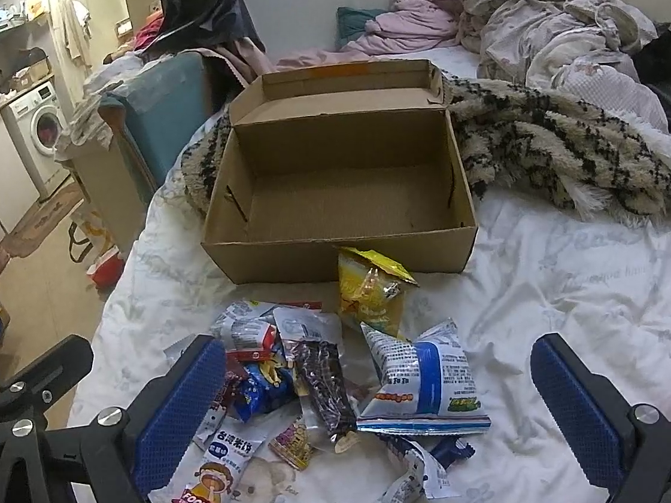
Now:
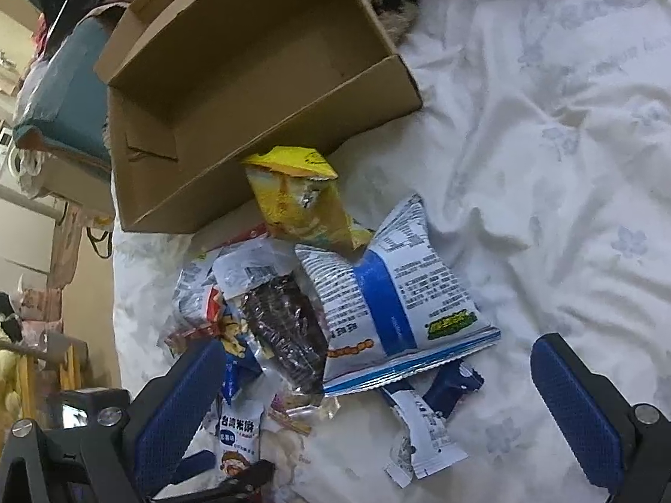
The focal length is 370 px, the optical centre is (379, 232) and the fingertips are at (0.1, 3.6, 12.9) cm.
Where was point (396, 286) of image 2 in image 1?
[441, 365]
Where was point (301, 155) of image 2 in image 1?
[390, 263]
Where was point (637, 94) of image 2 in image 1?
[612, 299]
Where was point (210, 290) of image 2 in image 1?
[267, 326]
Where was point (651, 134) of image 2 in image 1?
[615, 324]
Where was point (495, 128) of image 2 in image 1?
[514, 299]
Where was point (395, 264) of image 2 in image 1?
[442, 352]
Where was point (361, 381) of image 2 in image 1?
[389, 427]
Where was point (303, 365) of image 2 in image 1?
[331, 409]
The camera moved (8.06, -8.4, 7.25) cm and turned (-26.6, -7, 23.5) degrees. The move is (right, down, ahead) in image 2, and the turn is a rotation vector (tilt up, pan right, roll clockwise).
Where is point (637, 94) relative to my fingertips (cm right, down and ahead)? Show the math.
Same point in image 1: (612, 299)
Lens distortion: too large to triangulate
Depth by eye ≈ 19.8 cm
Right of the camera ≈ 18.1 cm
Down from the camera ≈ -9.7 cm
Offset = (right, down, depth) - fingertips = (18.1, -9.7, 19.8) - (0.1, 3.6, 12.9) = (18.0, -13.3, 6.9) cm
Is that point where the fingertips would close? no
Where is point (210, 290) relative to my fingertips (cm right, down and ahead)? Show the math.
Same point in image 1: (267, 326)
Lens distortion: too large to triangulate
Depth by eye ≈ 26.0 cm
Right of the camera ≈ -12.9 cm
Down from the camera ≈ 4.4 cm
Offset = (right, down, depth) - fingertips = (-12.9, 4.4, 26.0) - (0.1, 3.6, 12.9) = (-13.0, 0.8, 13.1) cm
Is that point where the fingertips would close? no
